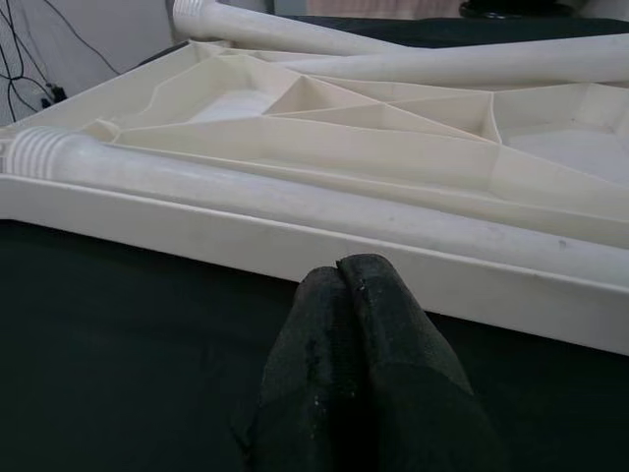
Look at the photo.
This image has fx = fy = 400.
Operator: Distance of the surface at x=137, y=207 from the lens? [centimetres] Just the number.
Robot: 20.4
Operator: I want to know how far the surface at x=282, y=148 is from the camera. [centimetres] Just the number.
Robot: 26.6
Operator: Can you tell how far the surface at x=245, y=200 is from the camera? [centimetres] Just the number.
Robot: 19.5
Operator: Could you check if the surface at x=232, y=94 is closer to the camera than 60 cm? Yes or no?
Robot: yes
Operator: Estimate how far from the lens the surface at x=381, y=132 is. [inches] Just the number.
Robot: 9.5
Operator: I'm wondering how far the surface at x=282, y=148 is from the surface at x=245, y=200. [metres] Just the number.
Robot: 0.083
